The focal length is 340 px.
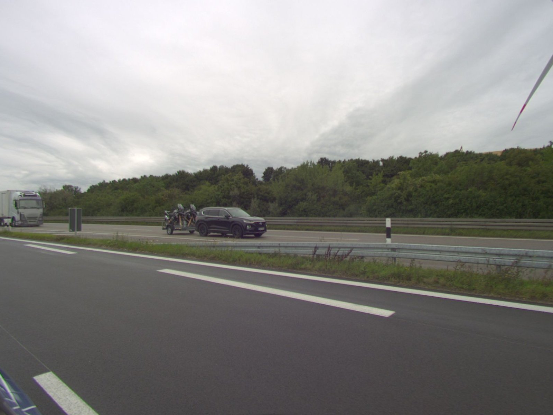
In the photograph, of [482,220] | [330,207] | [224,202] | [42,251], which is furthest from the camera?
[224,202]

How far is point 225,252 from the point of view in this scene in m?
10.7

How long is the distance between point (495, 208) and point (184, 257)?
18.2 m

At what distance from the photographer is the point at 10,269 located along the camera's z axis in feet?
30.1

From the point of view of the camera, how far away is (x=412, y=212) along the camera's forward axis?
902 inches

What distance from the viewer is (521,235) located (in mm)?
17011

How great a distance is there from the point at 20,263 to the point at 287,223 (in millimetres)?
17722

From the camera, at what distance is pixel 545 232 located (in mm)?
16601

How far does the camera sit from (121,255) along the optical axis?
12.0 metres

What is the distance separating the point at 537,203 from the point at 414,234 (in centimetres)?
680

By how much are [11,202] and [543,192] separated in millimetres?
48995

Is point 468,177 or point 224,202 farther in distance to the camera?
point 224,202

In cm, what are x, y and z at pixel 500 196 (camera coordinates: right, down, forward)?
(1321, -64, 2043)

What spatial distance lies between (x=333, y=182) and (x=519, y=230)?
49.0 feet

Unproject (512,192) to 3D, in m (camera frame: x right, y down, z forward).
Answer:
(13.69, -0.86, 20.11)

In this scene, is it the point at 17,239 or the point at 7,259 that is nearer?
the point at 7,259

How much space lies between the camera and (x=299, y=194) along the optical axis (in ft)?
98.4

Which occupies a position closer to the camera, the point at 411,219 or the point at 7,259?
the point at 7,259

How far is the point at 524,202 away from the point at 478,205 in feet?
7.34

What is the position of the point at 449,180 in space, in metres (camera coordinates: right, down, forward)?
(11.33, -1.71, 22.60)

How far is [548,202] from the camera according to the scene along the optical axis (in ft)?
62.3

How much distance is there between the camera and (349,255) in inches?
326

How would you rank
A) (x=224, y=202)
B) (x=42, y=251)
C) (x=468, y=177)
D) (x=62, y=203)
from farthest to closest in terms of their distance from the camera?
1. (x=62, y=203)
2. (x=224, y=202)
3. (x=468, y=177)
4. (x=42, y=251)
